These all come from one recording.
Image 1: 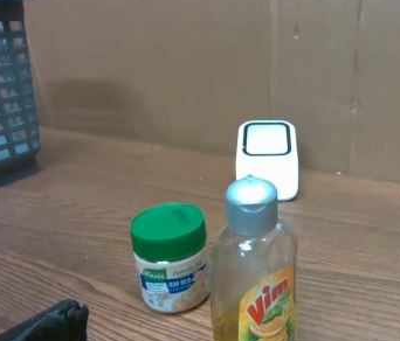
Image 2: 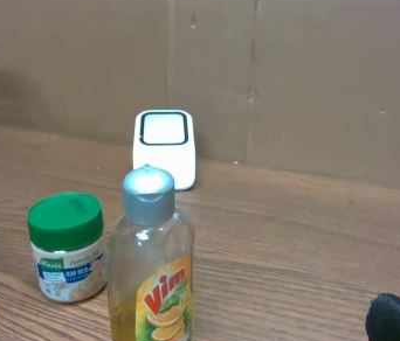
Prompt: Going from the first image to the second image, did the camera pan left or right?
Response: Right

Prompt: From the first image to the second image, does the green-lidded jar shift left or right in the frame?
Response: Left

